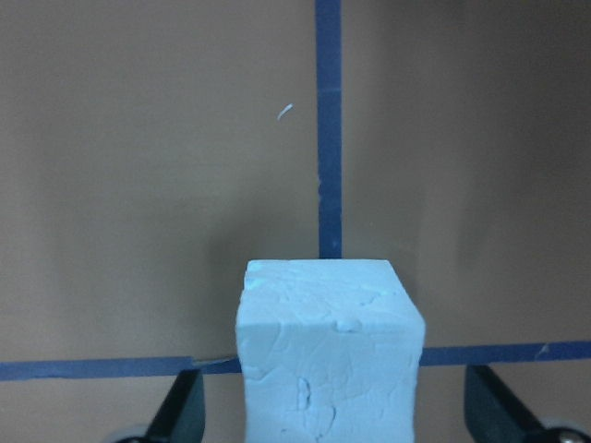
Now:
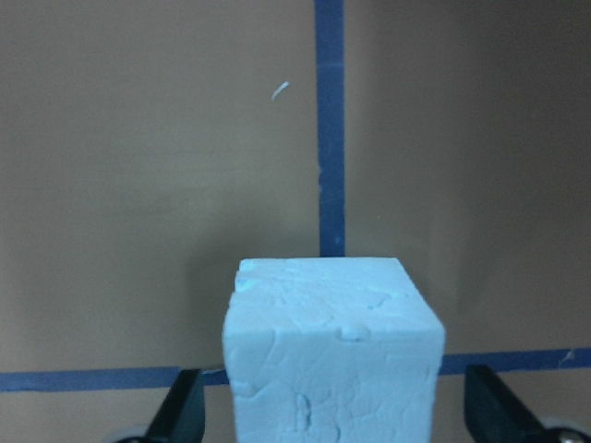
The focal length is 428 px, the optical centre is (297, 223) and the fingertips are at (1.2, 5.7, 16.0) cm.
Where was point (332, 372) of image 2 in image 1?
[329, 359]
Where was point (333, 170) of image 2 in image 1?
[332, 181]
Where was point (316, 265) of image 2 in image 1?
[315, 266]
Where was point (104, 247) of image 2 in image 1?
[126, 249]
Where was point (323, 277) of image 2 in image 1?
[322, 277]
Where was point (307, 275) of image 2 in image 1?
[308, 275]
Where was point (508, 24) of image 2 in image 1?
[491, 48]
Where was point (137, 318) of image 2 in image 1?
[155, 312]
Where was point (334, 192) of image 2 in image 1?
[332, 201]
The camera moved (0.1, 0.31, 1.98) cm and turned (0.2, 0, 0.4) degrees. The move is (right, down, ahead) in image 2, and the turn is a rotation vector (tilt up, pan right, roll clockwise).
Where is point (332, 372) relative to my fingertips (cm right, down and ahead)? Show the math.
Same point in image 1: (329, 359)
Lens distortion: small
With the camera's turn undone = (329, 359) rotated by (-0.2, 0, -0.4) degrees = (330, 360)
Disparity in y = 360 − 372 = -12 px
Pixels from centre = 360 − 223 = 137 px
Depth = (focal length × move down − pixels from centre × move ahead) / disparity = (428 × 0.31 − 137 × 1.98) / (-12) = (132.68 − 271.26) / (-12) = -138.58 / (-12) = 11.5 cm
Right of the camera = (x − centre x) × depth / focal length = (332 − 297) × 11.5 / 428 = 0.9 cm
Down from the camera = (y − centre y) × depth / focal length = (372 − 223) × 11.5 / 428 = 4.0 cm
From the fingertips = (right, down, depth) − fingertips = (0.9, 4.0, 11.5) − (1.2, 5.7, 16.0) = (-0.3, -1.7, -4.5) cm
Would closing now pinch that exact spot? no
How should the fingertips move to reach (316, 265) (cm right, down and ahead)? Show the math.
Same point in image 1: (315, 266)
Lens distortion: small
With the camera's turn undone = (315, 266) rotated by (-0.2, 0, -0.4) degrees = (315, 267)
Disparity in y = 267 − 265 = 2 px, too small to triangulate
Estimated depth ≈ 15.2 cm
Right of the camera = (x − centre x) × depth / focal length = (316 − 297) × 15.2 / 428 = 0.7 cm
Down from the camera = (y − centre y) × depth / focal length = (265 − 223) × 15.2 / 428 = 1.5 cm
From the fingertips = (right, down, depth) − fingertips = (0.7, 1.5, 15.2) − (1.2, 5.7, 16.0) = (-0.5, -4.2, -0.8) cm
Would closing now pinch that exact spot? no
